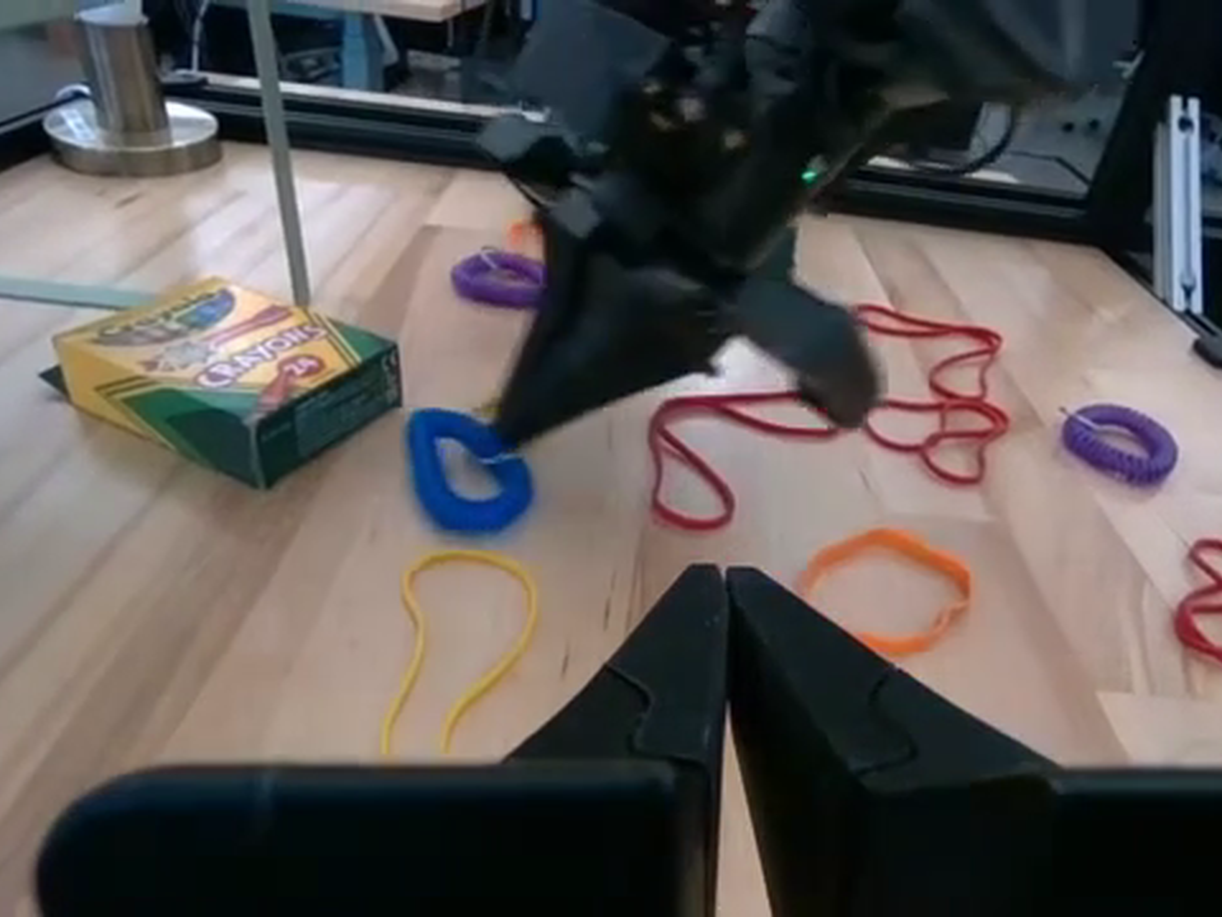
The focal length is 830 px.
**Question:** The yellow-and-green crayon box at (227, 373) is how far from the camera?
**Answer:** 28.1 centimetres

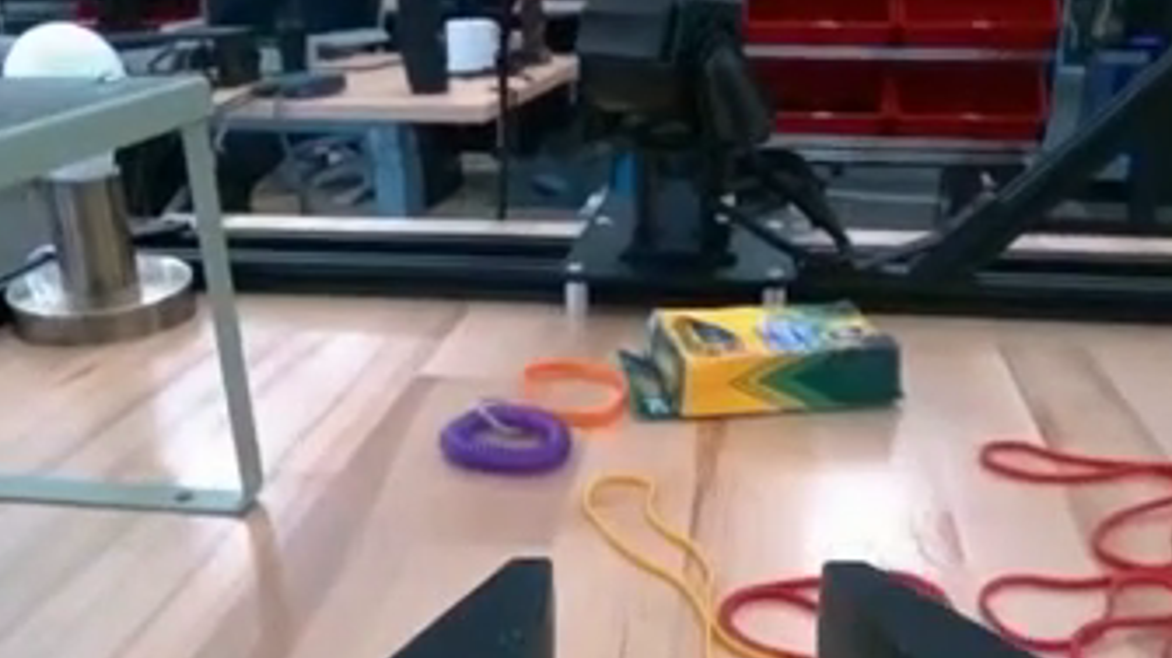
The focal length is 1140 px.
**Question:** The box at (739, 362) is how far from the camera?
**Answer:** 47.9 centimetres

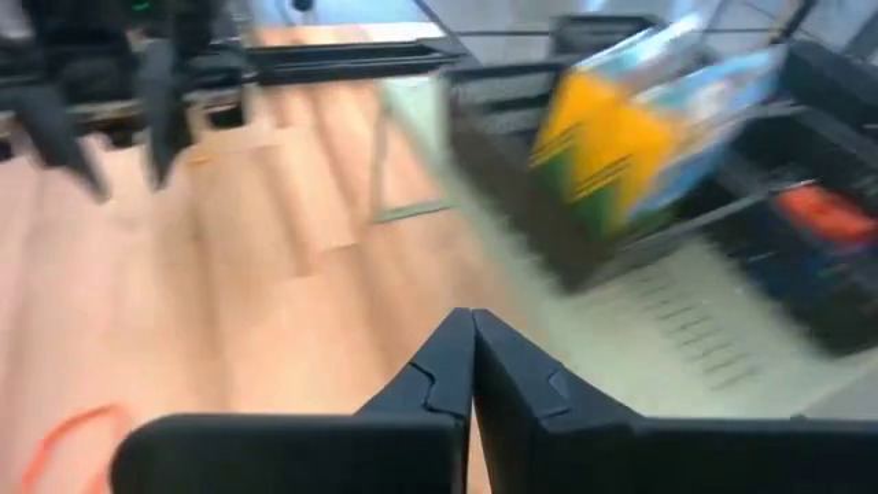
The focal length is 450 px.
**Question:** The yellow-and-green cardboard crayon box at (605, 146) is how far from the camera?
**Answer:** 18.5 centimetres

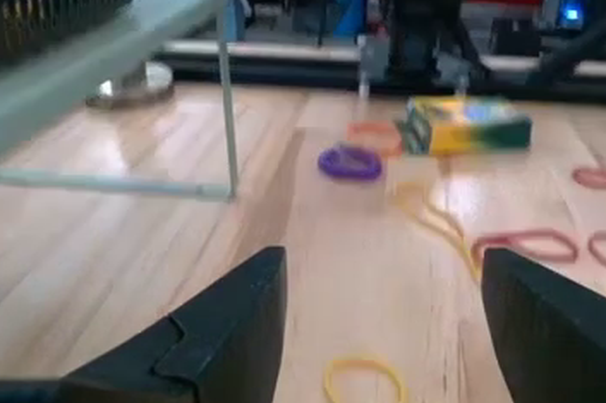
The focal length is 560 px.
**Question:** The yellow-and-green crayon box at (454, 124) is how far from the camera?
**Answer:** 49.2 centimetres

